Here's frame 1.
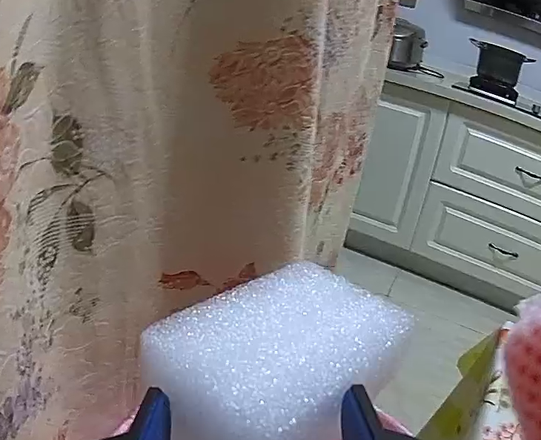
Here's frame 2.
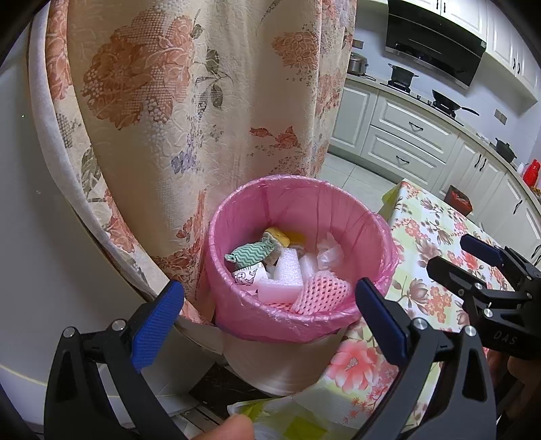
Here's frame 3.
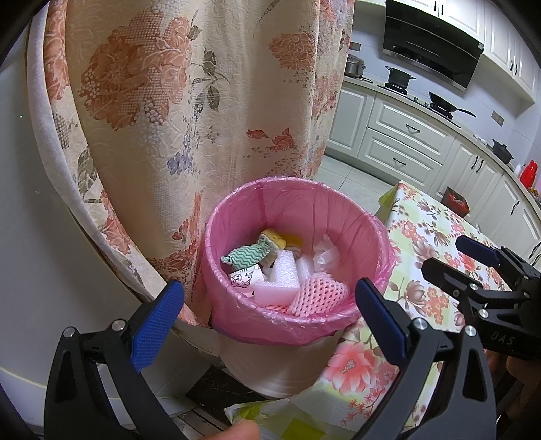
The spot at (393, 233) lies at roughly 378 millimetres from the camera.
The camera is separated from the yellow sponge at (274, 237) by 378 millimetres.
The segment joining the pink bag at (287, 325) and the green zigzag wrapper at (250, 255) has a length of 182 millimetres.
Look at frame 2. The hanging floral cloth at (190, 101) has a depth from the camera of 154 millimetres.
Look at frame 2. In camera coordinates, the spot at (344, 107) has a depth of 1482 millimetres.
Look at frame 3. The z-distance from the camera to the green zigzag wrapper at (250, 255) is 346 millimetres.
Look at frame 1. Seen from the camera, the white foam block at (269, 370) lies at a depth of 115 millimetres.
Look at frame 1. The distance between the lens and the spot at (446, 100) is 1589 millimetres.
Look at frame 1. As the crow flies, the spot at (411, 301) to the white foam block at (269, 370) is 1691 millimetres.
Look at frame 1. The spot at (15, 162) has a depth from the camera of 153 millimetres.
